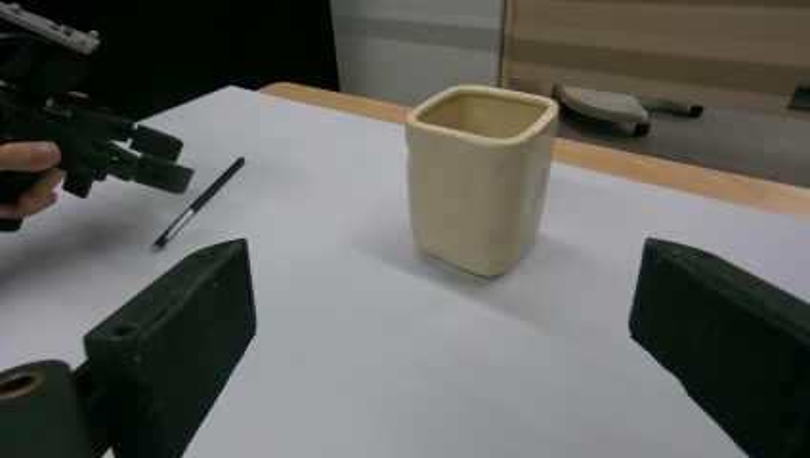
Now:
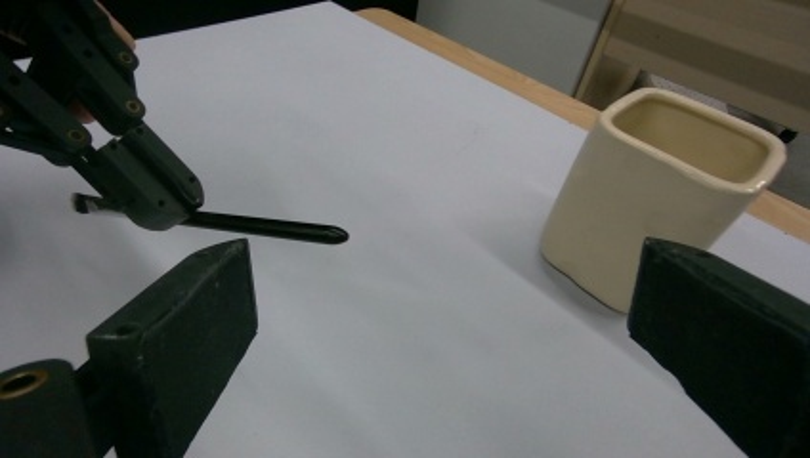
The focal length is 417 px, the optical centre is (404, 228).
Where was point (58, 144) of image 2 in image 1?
moved
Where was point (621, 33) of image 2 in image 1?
[520, 57]
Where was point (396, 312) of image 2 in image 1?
[286, 324]
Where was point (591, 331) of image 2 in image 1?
[464, 299]
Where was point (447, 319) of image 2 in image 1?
[333, 320]
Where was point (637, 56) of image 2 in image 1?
[539, 73]
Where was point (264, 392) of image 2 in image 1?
hidden
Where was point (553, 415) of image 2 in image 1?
[428, 375]
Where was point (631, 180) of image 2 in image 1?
[440, 158]
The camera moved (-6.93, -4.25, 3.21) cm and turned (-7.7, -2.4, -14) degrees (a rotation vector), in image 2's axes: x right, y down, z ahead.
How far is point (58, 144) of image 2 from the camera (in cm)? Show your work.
Match in image 1: it moved, so can't triangulate
Estimated depth ≈ 14.8 cm
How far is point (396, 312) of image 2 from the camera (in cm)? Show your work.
Match in image 1: (286, 324)
Lens distortion: small
Corrected for the turn = (286, 324) rotated by (7.7, 2.4, 14) degrees = (294, 238)
Shift in x = 294 - 396 = -102 px
Pixels from centre = 294 - 404 = -110 px
Depth = (focal length * move right - pixels from centre * move ahead) / shift = (417 * (-6.93) - (-110) * 3.21) / (-102) = (-2889.81 - (-353.1)) / (-102) = -2536.71 / (-102) = 24.9 cm
